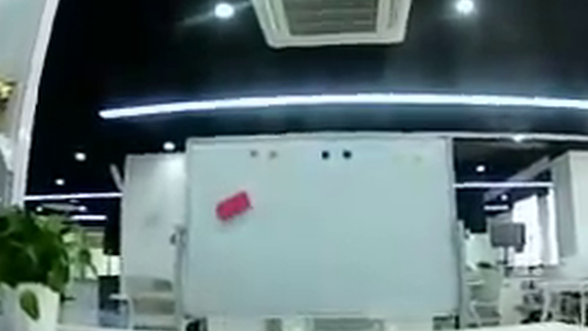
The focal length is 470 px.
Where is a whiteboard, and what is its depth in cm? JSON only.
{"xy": [349, 227], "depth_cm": 147.8}
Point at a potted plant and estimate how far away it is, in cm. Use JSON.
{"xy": [14, 249], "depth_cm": 81.3}
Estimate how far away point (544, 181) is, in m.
6.154
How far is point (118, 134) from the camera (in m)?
5.097
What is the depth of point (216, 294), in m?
1.450
